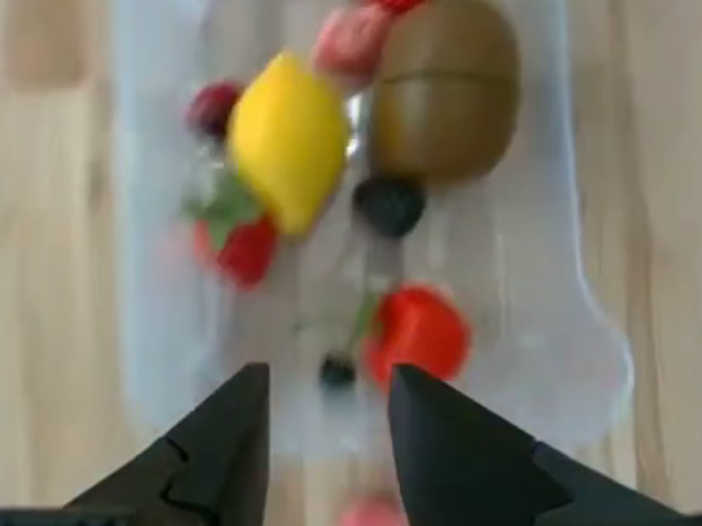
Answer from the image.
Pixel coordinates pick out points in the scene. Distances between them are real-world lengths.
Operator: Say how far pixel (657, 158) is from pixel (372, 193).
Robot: 114 millimetres.
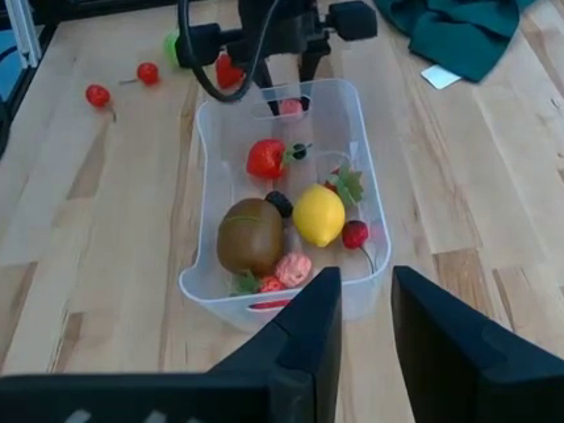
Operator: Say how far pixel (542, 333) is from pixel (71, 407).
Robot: 345 millimetres.
